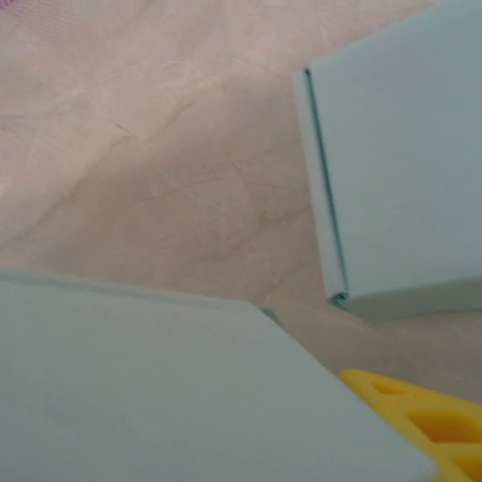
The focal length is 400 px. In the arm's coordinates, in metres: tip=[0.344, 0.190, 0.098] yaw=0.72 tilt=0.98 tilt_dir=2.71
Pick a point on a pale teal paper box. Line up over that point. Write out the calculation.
Pale teal paper box: pixel (420, 117)
Where the gripper would land: (332, 398)
Offset right in the image ≈ 0.054 m
Offset up in the image ≈ 0.087 m
Image right, in the arm's axes = (cos(yaw), sin(yaw)) = (cos(0.72), sin(0.72)) = (0.752, 0.659)
Image up, in the arm's axes = (-sin(yaw), cos(yaw)) = (-0.659, 0.752)
Move = offset right × image right + offset up × image up = 0.054 × (0.752, 0.659) + 0.087 × (-0.659, 0.752) = (-0.017, 0.101) m
Target = tip + move = (0.344, 0.190) + (-0.017, 0.101) = (0.327, 0.291) m
Distance to move = √((-0.017)² + 0.101²) = 0.102 m
Lined up before the move (within 0.02 m)? 0.102 ≥ 0.02, so no
